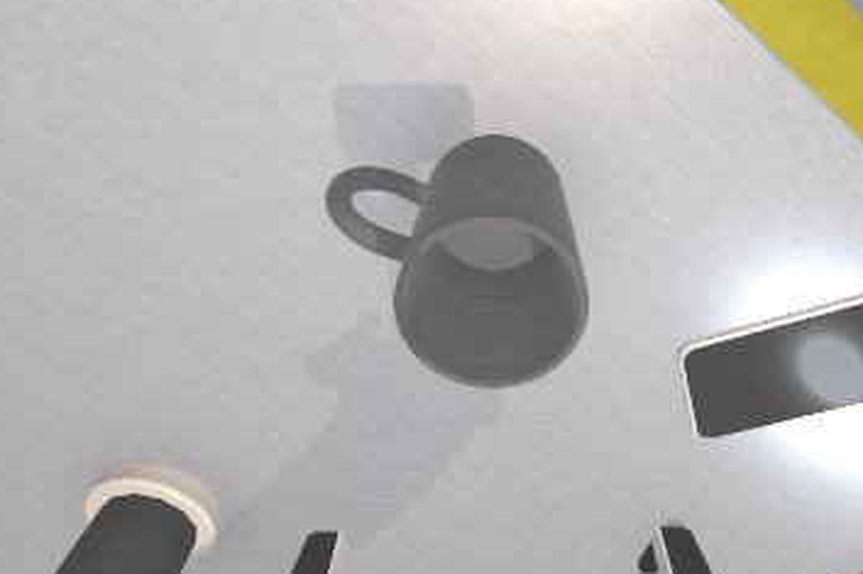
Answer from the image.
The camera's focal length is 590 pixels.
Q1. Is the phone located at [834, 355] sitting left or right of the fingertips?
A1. Right.

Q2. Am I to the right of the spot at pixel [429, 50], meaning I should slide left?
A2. Yes.

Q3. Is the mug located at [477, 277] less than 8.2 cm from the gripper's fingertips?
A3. No.

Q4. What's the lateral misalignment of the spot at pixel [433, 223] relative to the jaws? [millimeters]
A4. 22 mm left.

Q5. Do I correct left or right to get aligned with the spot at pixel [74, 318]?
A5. Left.

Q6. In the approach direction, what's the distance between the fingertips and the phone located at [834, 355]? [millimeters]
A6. 192 mm.

